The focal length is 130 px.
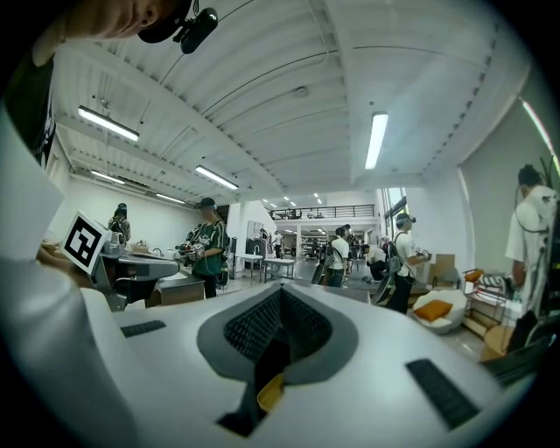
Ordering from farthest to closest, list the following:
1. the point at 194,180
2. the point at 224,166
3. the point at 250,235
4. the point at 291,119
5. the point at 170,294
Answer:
the point at 250,235, the point at 194,180, the point at 224,166, the point at 291,119, the point at 170,294

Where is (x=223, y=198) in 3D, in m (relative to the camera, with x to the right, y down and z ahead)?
(-2.097, -0.784, 4.285)

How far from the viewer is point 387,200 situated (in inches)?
152.78

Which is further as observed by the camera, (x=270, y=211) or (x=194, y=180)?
(x=270, y=211)

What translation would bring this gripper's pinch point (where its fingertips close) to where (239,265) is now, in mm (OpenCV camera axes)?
(-1257, 1200, 3387)

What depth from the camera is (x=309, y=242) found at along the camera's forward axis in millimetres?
4323

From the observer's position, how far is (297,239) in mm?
4241

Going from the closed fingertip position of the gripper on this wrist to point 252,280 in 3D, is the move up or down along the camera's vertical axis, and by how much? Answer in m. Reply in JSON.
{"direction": "down", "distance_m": 1.504}

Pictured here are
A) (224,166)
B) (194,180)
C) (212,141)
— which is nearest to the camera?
(212,141)

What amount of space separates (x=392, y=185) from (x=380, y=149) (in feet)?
5.343

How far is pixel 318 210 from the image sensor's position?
4.307 m

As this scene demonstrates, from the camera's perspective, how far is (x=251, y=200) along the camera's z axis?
3.972 metres

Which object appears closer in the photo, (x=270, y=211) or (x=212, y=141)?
(x=212, y=141)

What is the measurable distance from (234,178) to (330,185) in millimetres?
2428

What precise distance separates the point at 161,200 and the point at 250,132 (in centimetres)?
431.0

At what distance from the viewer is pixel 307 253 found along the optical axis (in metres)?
4.260

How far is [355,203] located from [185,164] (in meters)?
4.873

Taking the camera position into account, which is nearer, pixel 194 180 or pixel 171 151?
pixel 171 151

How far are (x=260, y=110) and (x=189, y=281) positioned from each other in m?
2.109

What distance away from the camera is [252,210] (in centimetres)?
415.9

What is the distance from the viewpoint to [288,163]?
256.1cm

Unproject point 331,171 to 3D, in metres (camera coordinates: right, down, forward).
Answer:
(1.039, -1.091, 2.756)

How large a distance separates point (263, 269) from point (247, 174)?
2611 mm

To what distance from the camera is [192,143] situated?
6.097ft

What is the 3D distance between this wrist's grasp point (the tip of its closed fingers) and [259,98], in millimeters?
1857

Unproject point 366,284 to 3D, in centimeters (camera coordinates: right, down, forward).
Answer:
(191.0, 149.7, 263.2)

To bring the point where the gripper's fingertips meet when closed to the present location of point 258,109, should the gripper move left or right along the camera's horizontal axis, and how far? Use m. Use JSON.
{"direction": "left", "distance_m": 0.319}
